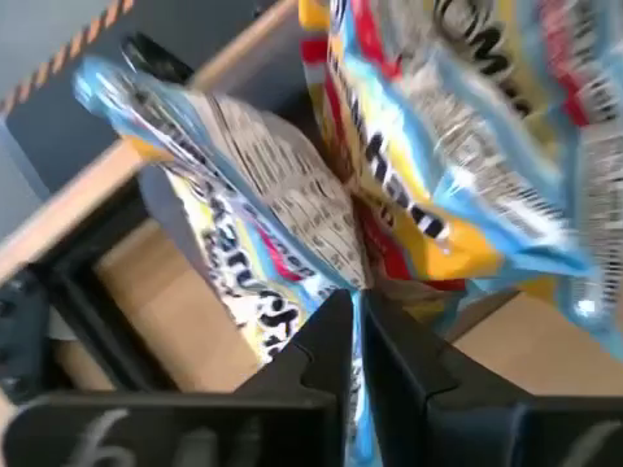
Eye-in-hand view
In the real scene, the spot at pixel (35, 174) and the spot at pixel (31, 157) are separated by 4.8 cm, point to point.
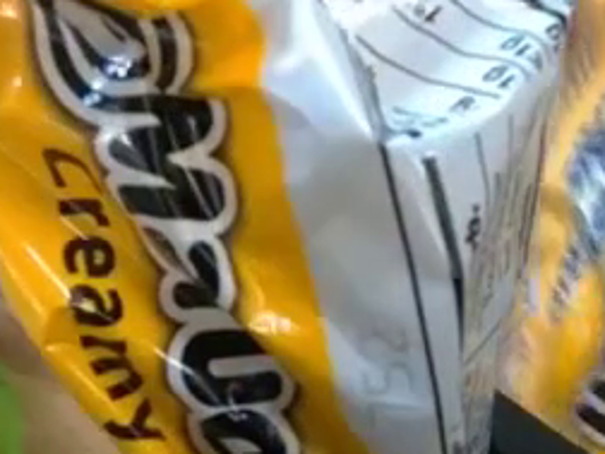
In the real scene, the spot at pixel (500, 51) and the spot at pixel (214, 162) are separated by 3.3 cm, point to point.
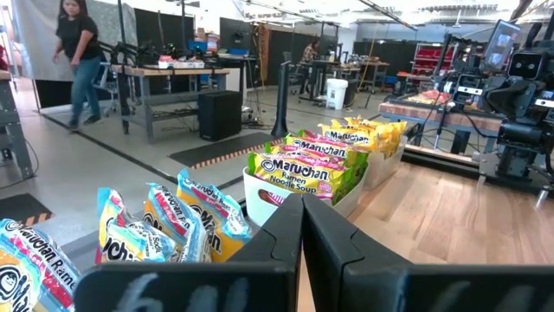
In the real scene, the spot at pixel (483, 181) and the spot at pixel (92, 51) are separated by 419.5 cm, point to point.
